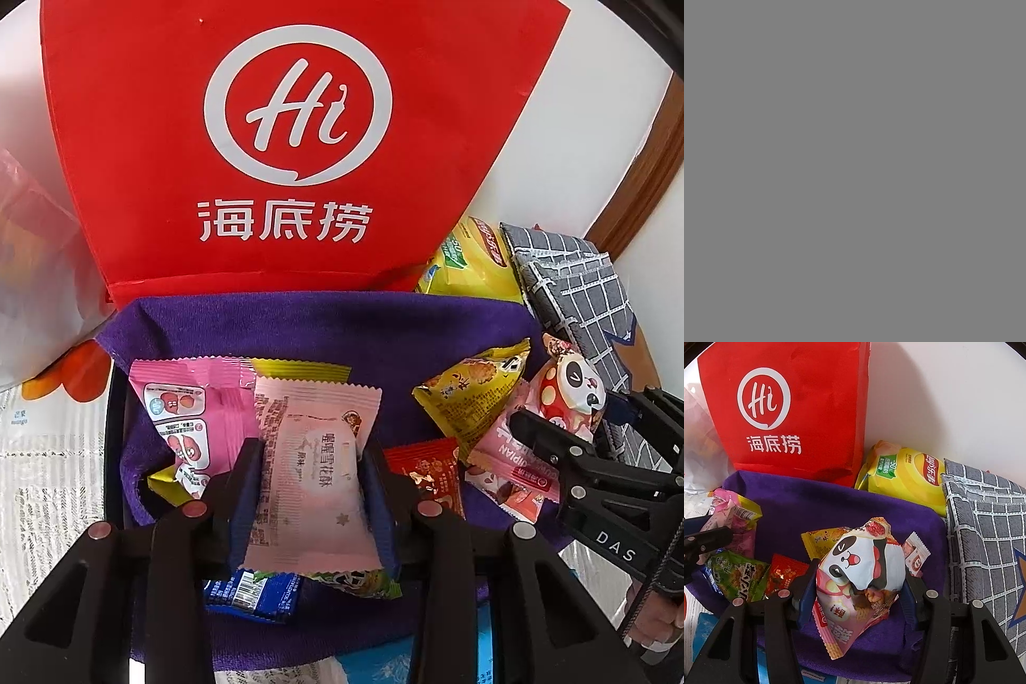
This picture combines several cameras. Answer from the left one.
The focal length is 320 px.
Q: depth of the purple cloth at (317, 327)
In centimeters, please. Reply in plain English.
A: It's 22.0 centimeters away.
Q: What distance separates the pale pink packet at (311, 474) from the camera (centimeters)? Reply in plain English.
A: Its depth is about 10.1 centimeters.
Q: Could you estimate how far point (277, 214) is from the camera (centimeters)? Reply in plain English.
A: Approximately 15.9 centimeters.
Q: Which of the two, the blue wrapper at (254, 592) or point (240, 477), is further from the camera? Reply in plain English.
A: The blue wrapper at (254, 592).
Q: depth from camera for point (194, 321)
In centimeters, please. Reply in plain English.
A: Roughly 18.9 centimeters.
